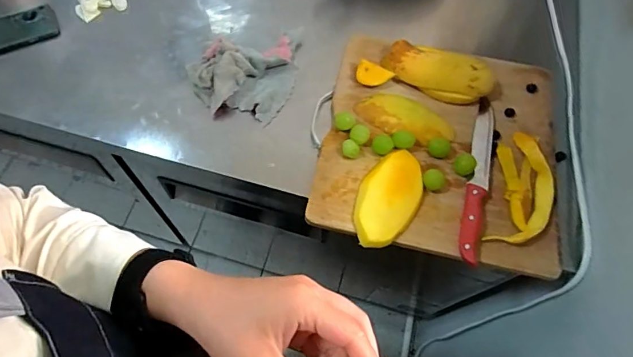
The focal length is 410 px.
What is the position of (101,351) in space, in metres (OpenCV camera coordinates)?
(-0.134, 0.107, 0.244)

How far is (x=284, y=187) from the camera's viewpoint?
59.2cm

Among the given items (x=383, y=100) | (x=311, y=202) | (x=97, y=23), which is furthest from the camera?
(x=97, y=23)

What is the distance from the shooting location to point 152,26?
2.348ft

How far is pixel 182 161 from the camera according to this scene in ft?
2.004

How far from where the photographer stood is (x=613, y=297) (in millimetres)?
511

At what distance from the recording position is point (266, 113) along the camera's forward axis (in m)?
0.642

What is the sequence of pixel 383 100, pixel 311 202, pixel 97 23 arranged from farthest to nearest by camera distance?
pixel 97 23 → pixel 383 100 → pixel 311 202

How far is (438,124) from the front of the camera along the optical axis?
611 millimetres

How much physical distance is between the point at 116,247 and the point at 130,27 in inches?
22.17

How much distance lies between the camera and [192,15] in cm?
71.7

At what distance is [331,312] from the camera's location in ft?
0.809

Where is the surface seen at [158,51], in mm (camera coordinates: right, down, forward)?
(-278, -222, 693)

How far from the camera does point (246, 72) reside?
641 millimetres

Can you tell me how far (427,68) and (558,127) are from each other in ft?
0.737

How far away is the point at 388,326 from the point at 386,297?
8.43 inches

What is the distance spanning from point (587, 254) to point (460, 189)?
0.600 ft

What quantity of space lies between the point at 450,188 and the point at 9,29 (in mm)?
788

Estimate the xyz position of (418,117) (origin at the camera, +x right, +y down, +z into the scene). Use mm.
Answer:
(150, -90, 614)

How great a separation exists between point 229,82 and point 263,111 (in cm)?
7.0

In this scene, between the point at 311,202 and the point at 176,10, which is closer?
the point at 311,202

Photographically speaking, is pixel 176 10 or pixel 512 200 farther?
pixel 176 10
